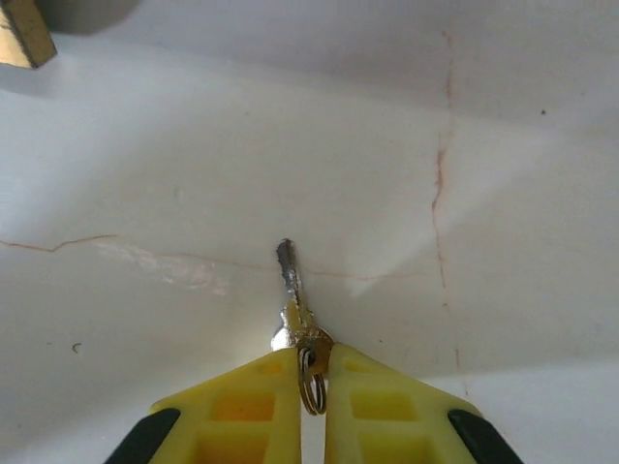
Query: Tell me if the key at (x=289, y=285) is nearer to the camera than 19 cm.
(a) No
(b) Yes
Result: b
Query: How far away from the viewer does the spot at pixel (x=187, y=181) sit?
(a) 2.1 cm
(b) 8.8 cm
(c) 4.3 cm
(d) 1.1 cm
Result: b
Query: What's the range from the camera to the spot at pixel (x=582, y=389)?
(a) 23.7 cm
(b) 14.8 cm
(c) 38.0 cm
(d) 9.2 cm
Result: d
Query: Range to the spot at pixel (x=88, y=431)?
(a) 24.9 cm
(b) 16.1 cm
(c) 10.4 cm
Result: c
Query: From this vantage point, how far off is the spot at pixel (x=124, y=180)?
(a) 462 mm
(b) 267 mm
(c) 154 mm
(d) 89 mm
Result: d
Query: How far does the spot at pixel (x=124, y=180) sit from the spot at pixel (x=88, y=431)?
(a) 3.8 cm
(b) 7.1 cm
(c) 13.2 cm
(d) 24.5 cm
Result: b
